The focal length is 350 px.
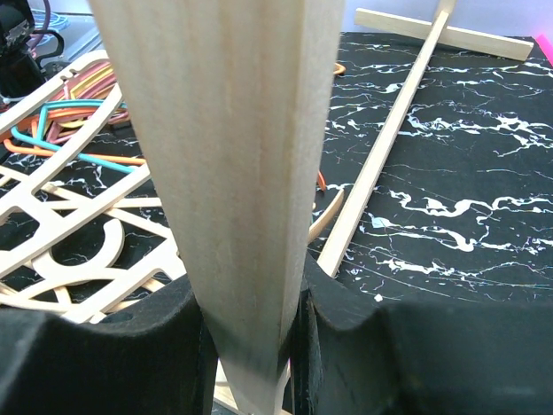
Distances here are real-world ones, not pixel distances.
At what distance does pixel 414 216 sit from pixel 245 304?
0.29 meters

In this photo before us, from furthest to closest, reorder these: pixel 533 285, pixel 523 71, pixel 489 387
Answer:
pixel 523 71 > pixel 533 285 > pixel 489 387

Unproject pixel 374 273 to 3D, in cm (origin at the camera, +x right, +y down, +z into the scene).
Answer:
(8.5, 5.8, 30.2)

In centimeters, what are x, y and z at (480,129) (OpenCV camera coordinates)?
(25.0, -9.5, 42.3)

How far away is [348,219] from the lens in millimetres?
312

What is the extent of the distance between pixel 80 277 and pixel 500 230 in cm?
37.8

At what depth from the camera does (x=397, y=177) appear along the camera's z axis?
1.232 feet

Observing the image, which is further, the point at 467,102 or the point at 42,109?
the point at 467,102

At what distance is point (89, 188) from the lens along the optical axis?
1.267 feet

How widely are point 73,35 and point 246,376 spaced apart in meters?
0.77

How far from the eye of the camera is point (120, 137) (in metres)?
0.45

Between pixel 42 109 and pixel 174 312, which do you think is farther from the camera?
pixel 42 109

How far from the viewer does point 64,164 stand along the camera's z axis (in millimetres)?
356

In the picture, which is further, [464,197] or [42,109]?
[42,109]

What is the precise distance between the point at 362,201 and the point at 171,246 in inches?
6.83

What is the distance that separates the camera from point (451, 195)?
35.6 cm

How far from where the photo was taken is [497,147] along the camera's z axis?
40.0 cm

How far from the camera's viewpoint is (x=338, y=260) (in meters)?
0.30

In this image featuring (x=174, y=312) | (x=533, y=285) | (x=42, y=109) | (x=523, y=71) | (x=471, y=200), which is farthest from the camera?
(x=523, y=71)

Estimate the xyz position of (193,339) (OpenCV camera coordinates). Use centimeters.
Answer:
(-1.9, 3.1, 8.1)

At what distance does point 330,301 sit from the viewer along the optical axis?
84 mm

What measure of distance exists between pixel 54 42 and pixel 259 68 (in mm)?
738

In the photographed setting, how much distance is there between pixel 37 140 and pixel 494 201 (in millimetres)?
487
